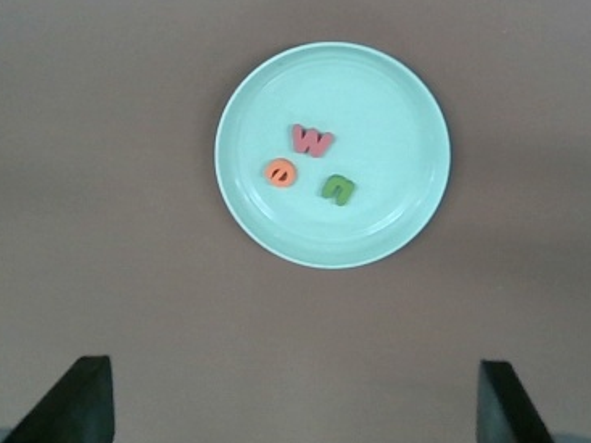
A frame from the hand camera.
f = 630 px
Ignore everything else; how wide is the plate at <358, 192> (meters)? ~0.198 meters
